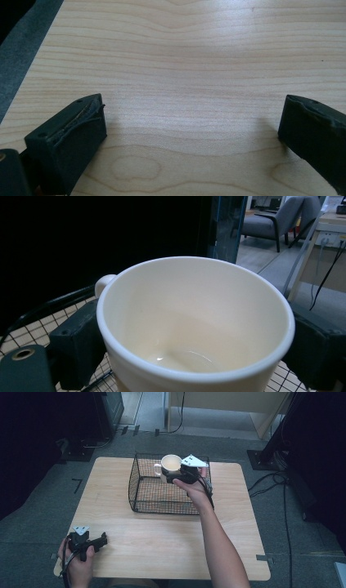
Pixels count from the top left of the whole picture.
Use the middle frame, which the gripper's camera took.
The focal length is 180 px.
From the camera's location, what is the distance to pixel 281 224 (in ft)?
6.684

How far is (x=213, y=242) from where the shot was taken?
4.155ft

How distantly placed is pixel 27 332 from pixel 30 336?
14 millimetres

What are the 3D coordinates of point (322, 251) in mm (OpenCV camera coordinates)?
(978, -273, 1147)

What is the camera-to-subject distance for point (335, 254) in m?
1.116

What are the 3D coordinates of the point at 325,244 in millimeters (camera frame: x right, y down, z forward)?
(981, -315, 1127)

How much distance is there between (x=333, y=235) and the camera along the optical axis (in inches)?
42.98

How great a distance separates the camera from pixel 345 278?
3.704 ft

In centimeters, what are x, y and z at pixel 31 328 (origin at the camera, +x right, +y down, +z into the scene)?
(-31.8, 7.9, 39.8)

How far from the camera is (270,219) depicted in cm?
199.8

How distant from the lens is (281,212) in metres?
2.020

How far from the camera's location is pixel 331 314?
136.0 cm

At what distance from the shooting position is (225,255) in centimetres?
149.1
